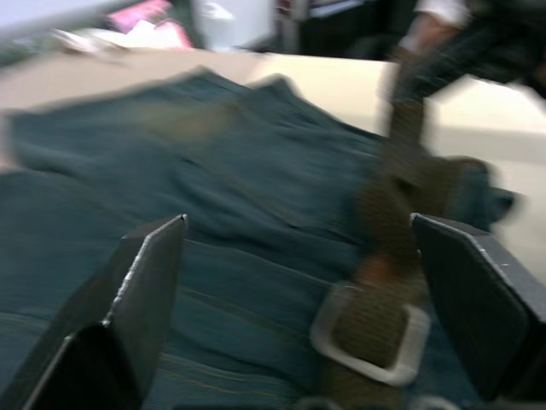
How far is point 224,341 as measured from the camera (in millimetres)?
177

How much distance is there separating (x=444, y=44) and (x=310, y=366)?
20.8 cm

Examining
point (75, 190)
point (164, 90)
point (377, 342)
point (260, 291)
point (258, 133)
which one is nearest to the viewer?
point (377, 342)

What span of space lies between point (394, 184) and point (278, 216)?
0.088 meters

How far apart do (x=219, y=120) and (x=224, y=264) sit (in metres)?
0.212

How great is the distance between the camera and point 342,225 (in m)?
0.235

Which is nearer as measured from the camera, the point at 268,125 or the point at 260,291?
the point at 260,291

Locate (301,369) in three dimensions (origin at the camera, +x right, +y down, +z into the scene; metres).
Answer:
(0.014, 0.081, 0.164)

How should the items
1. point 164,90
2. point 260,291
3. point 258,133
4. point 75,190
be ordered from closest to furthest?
point 260,291 < point 75,190 < point 258,133 < point 164,90

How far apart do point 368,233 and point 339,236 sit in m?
0.019

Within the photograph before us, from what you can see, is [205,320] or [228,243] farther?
[228,243]

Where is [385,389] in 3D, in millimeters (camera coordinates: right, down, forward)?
(50, 83, 147)

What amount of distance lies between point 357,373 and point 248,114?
302 mm

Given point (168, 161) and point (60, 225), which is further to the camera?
point (168, 161)

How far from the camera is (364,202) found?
0.716ft

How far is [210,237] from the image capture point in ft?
0.758

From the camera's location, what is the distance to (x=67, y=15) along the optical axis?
0.798 meters

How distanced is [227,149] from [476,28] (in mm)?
220

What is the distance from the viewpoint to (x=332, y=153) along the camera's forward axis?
33.5 cm

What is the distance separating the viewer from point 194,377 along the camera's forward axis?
16.4 cm

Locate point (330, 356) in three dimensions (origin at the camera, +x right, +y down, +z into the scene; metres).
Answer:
(0.027, 0.073, 0.159)

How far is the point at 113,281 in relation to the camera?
6.5cm

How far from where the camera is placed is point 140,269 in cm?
6.9
